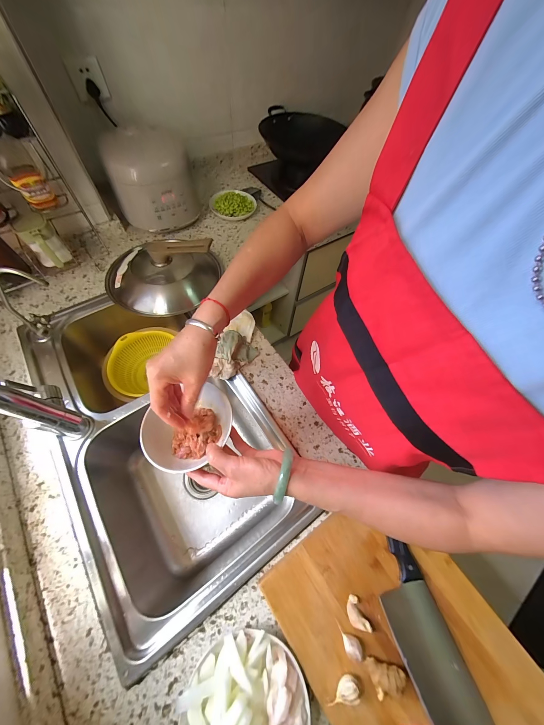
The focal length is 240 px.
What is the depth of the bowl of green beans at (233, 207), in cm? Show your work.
Opposite edges: (209, 205), (257, 205)
True size: about 17.7 cm
Size in the image = 257 - 209 = 48 px
Distance = focal length * true size / size in the image = 240 * 17.7 / 48 = 88.5 cm
